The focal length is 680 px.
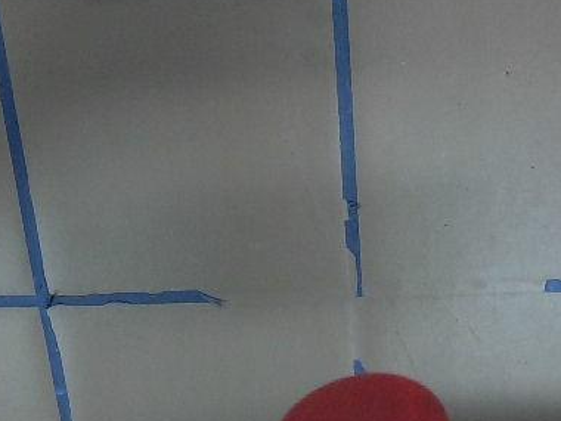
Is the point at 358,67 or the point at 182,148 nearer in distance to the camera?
the point at 358,67

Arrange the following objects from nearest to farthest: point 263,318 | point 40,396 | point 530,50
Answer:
point 530,50
point 263,318
point 40,396

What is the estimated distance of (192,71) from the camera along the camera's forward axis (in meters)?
0.474

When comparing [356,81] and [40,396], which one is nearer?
[356,81]

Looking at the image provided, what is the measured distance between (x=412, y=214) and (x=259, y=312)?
0.137m

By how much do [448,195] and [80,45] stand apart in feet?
0.903

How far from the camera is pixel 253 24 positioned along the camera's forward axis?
1.509 feet

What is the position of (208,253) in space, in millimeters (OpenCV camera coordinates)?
(-53, 32, 508)

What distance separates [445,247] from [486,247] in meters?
0.029

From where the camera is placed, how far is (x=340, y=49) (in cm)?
45.7

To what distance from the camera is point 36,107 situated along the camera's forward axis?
495 mm

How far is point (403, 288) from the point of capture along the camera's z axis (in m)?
0.496

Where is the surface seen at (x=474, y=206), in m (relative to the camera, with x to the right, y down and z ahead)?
(0.137, -0.003, 0.474)

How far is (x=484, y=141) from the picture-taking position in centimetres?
46.1

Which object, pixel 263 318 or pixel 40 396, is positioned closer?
pixel 263 318

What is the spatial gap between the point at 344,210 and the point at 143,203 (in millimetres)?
146

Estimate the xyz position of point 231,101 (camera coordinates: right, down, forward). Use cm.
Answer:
(-3.4, -7.6, 47.6)

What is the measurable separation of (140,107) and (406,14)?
0.634ft

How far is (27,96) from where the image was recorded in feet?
1.619

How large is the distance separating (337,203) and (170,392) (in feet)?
0.667

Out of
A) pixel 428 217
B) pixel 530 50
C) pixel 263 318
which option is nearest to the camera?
pixel 530 50

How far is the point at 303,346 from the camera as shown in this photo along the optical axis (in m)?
0.519

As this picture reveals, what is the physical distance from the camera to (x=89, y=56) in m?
0.480
